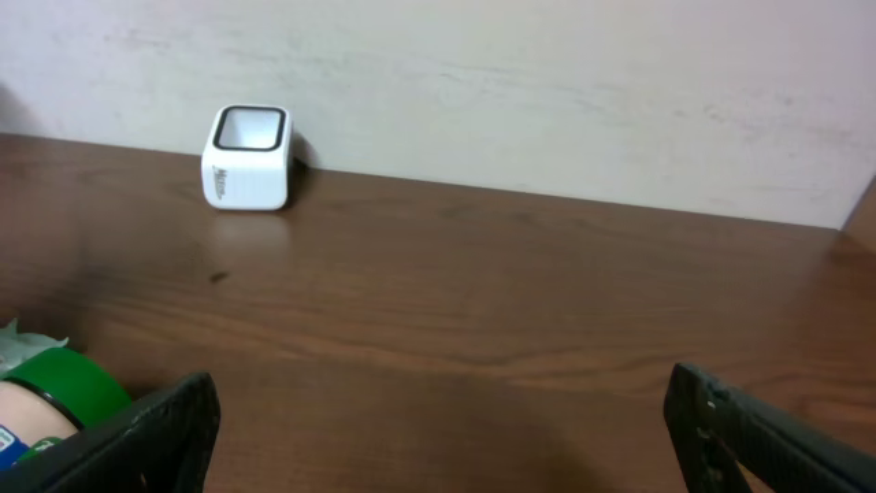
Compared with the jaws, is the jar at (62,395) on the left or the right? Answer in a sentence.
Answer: Relative to the end effector, the jar at (62,395) falls on the left.
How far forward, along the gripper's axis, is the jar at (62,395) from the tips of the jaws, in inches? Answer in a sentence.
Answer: The approach-axis offset between the TCP and the jar at (62,395) is 3.3 in.
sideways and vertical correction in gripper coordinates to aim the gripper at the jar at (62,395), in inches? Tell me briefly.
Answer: Shift 6.8 in to the left and 3.1 in down.
